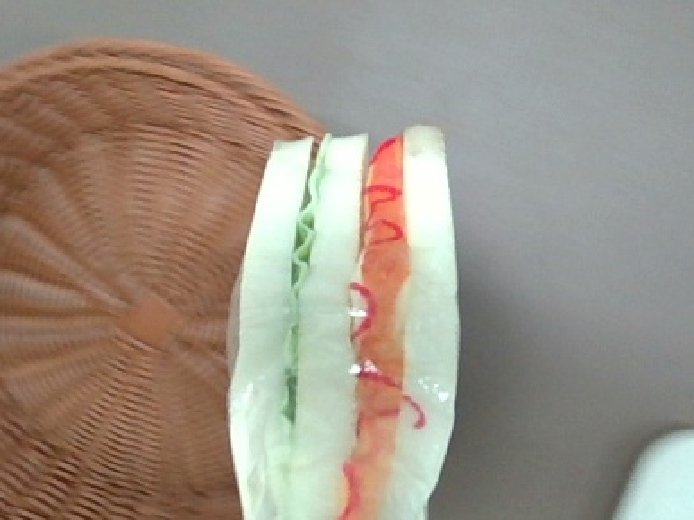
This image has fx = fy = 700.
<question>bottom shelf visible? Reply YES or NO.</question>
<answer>NO</answer>
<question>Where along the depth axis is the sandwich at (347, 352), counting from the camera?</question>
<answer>14.7 cm</answer>
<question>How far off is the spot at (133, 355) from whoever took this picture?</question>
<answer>40.9 cm</answer>
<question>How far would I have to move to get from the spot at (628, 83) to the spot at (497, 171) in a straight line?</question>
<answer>8.3 cm</answer>
